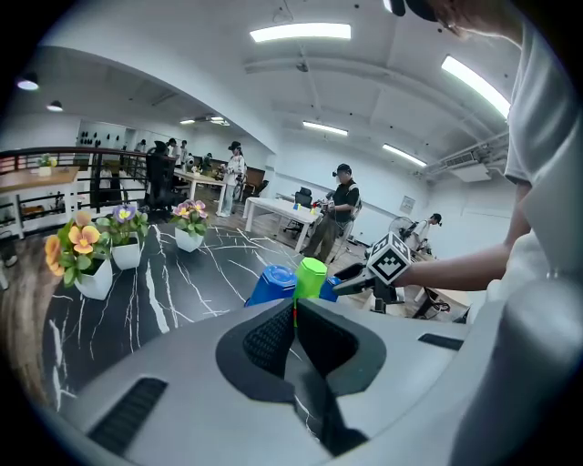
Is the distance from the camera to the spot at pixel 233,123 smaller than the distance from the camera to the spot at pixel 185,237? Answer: no
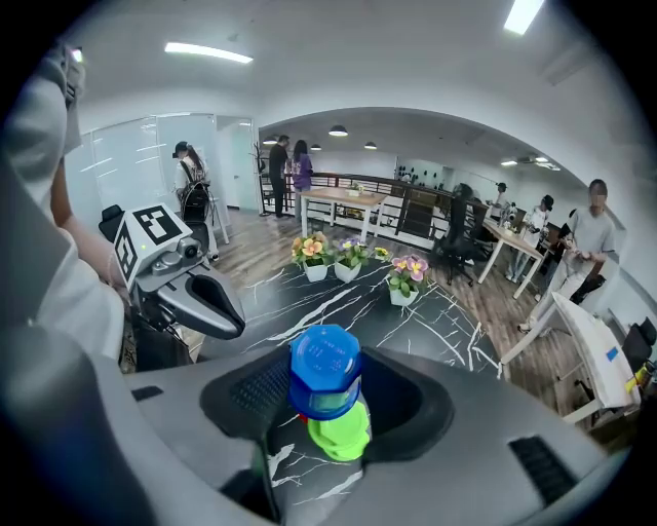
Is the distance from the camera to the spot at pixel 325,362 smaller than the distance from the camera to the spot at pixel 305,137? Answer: yes
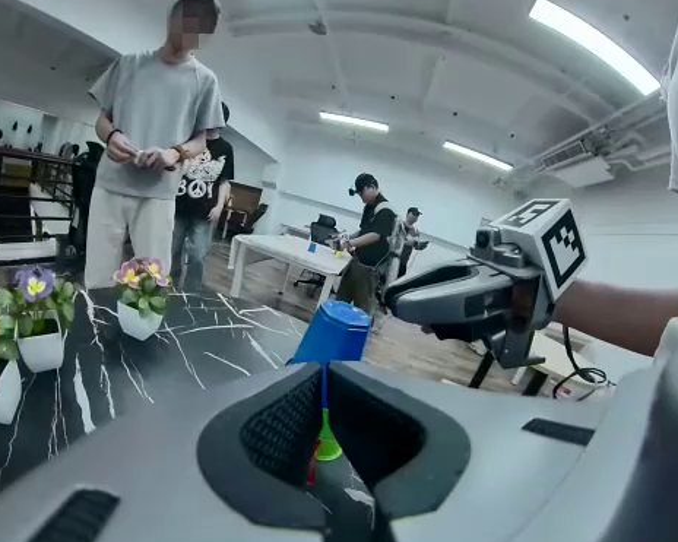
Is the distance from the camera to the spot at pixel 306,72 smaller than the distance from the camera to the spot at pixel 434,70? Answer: no
